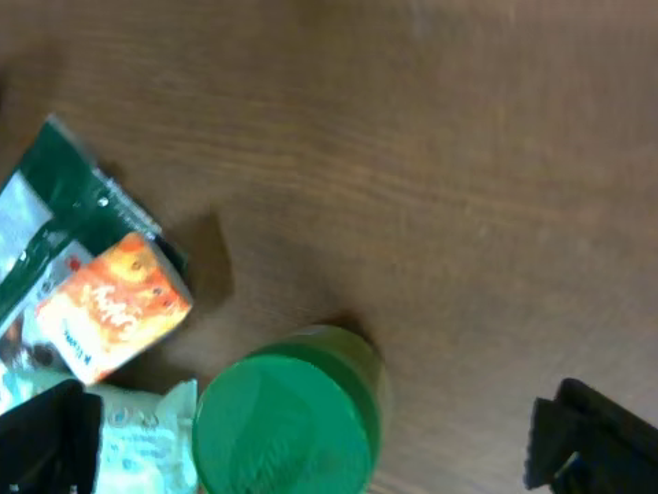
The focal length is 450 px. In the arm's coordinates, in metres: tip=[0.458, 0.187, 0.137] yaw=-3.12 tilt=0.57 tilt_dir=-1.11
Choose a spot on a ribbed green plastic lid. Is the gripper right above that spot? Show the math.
Ribbed green plastic lid: at (287, 420)
Spot straight below the gripper: (346, 356)
Error right in the picture ≈ -0.018 m
Error up in the picture ≈ -0.021 m
Picture right, in the arm's axes = (cos(yaw), sin(yaw)) = (cos(-3.12), sin(-3.12)) = (-1.000, -0.022)
Picture up, in the arm's axes = (-sin(yaw), cos(yaw)) = (0.022, -1.000)
Move = error right × picture right + error up × picture up = -0.018 × (-1.000, -0.022) + (-0.021) × (0.022, -1.000) = (0.018, 0.021) m
New position = tip + move = (0.458, 0.187) + (0.018, 0.021) = (0.476, 0.208) m
Length of the move = √(0.018² + 0.021²) = 0.028 m
Lined up (within 0.02 m)? 0.028 ≥ 0.02, so no
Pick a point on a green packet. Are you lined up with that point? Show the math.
Green packet: at (61, 213)
Spot straight below the gripper: (346, 356)
Error right in the picture ≈ -0.190 m
Error up in the picture ≈ 0.069 m
Picture right, in the arm's axes = (cos(yaw), sin(yaw)) = (cos(-3.12), sin(-3.12)) = (-1.000, -0.022)
Picture up, in the arm's axes = (-sin(yaw), cos(yaw)) = (0.022, -1.000)
Move = error right × picture right + error up × picture up = -0.190 × (-1.000, -0.022) + 0.069 × (0.022, -1.000) = (0.192, -0.065) m
New position = tip + move = (0.458, 0.187) + (0.192, -0.065) = (0.650, 0.122) m
Length of the move = √(0.192² + (-0.065)²) = 0.203 m
Lined up (within 0.02 m)? 0.203 ≥ 0.02, so no
